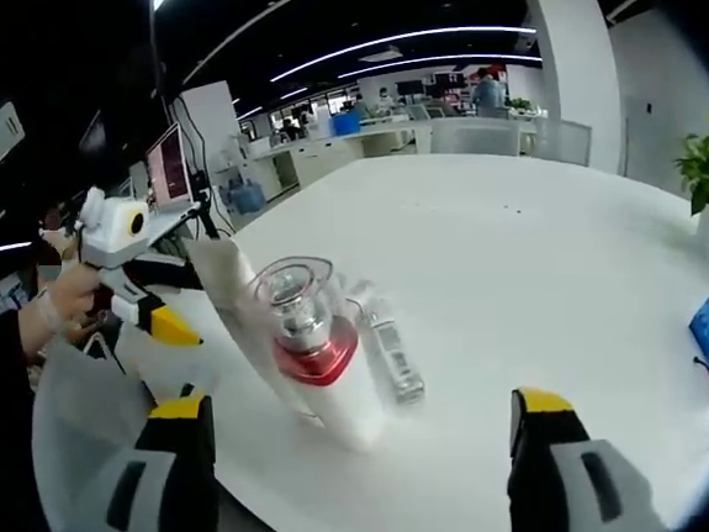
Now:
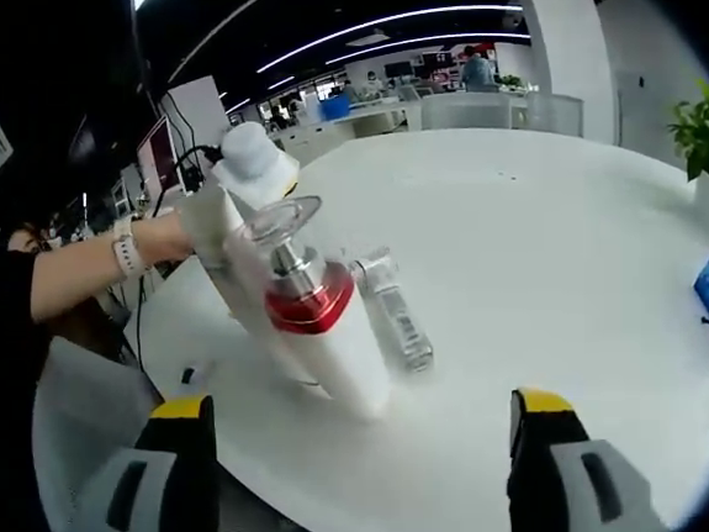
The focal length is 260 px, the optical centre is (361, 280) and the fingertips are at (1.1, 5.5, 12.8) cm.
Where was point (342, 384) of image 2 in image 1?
[340, 421]
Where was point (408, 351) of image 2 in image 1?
[401, 385]
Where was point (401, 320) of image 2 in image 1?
[395, 355]
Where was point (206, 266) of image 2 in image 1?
[215, 304]
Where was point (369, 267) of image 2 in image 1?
[366, 303]
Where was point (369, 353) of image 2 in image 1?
[366, 394]
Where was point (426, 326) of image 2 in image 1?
[418, 362]
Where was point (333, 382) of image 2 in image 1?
[332, 418]
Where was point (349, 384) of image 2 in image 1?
[347, 422]
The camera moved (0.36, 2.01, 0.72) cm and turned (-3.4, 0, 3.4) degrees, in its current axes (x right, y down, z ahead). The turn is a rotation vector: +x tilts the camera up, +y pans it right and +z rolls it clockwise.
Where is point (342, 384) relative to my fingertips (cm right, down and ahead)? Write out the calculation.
Match in image 1: (340, 421)
Lens distortion: too large to triangulate
Depth by eye ≈ 14.4 cm
Right of the camera ≈ -1.1 cm
Down from the camera ≈ 6.1 cm
From the fingertips = (right, down, depth) − fingertips = (-1.1, 6.1, 14.4) − (1.1, 5.5, 12.8) = (-2.2, 0.6, 1.6) cm
Between the fingers? no
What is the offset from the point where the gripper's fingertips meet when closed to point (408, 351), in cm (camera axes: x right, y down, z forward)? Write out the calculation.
Match in image 1: (401, 385)
Lens distortion: too large to triangulate
Depth by eye ≈ 19.5 cm
Right of the camera ≈ 3.7 cm
Down from the camera ≈ 5.5 cm
From the fingertips = (right, down, depth) − fingertips = (3.7, 5.5, 19.5) − (1.1, 5.5, 12.8) = (2.6, 0.0, 6.7) cm
Between the fingers? no
